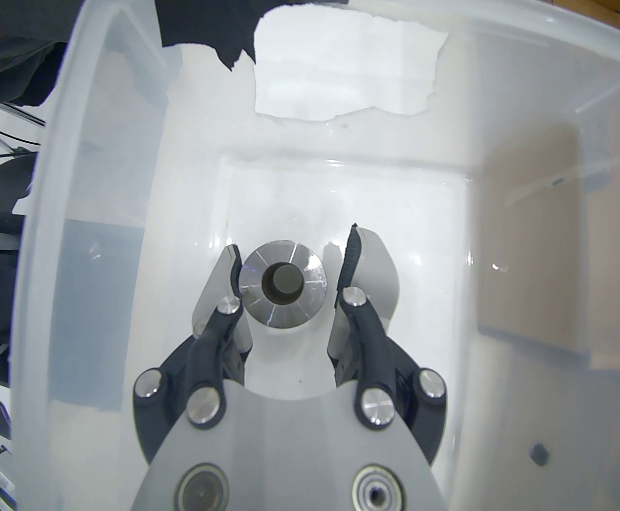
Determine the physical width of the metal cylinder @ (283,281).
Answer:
0.036 meters.
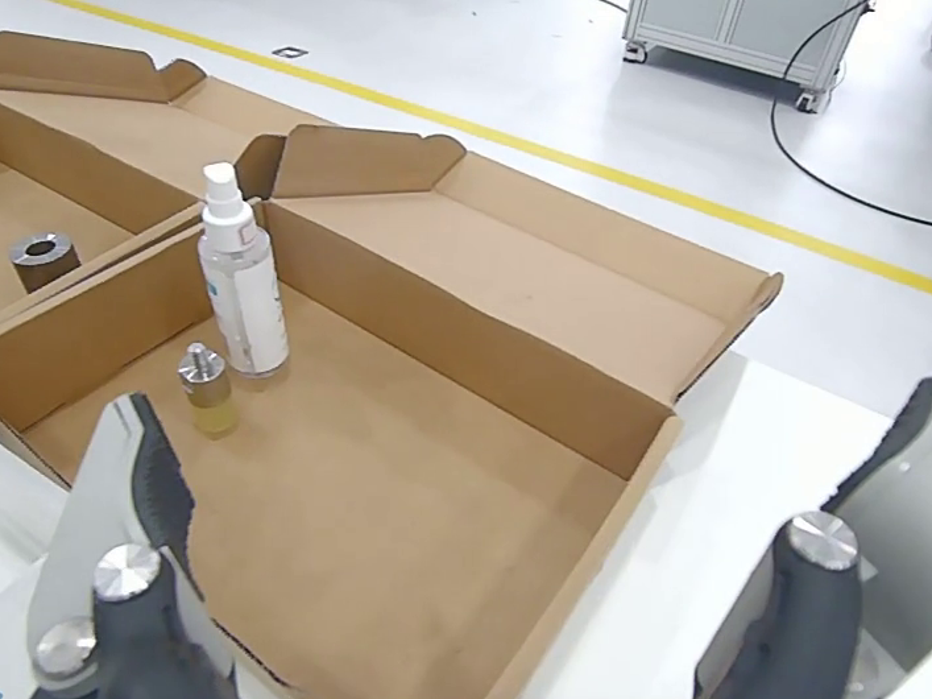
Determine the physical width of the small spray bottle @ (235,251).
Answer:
0.038 meters.
